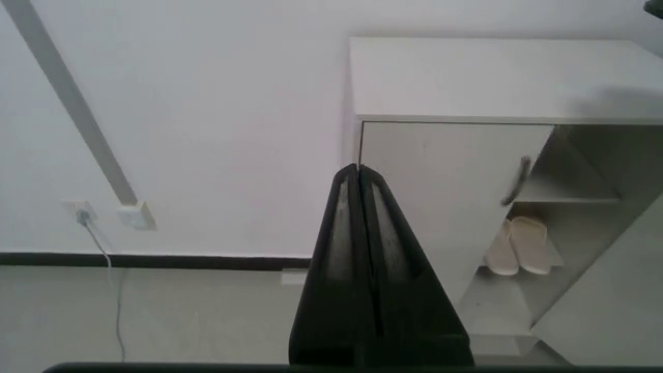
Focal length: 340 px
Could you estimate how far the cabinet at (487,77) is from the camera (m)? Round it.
I'd say 0.46 m.

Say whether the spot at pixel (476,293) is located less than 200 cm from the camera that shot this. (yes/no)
yes

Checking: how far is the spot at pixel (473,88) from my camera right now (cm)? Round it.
I'd say 43 cm.

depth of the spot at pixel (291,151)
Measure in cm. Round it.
It's about 77 cm away.

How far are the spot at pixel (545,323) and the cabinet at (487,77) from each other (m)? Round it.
Somewhere around 0.63 m.

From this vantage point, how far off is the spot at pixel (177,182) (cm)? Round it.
The camera is 84 cm from the spot at pixel (177,182).

